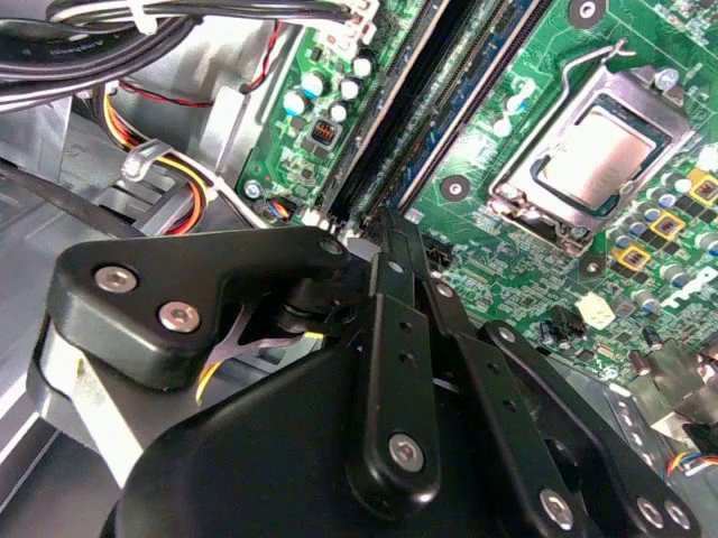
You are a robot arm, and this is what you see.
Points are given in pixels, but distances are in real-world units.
The distance of point [677, 122] from point [416, 65] is about 4 inches.
The camera is separated from point [34, 188] by 5 inches.
In this photo, of point [392, 256] and point [530, 205], the more distant one is point [530, 205].
From where the picture was taken, point [677, 122] is about 6 inches away.
In this image, the depth of point [227, 205] is roughly 8 inches.
In camera coordinates, point [416, 65] has a depth of 6 inches.
The straight-line distance between point [392, 256] and point [530, 205] is 3 inches.
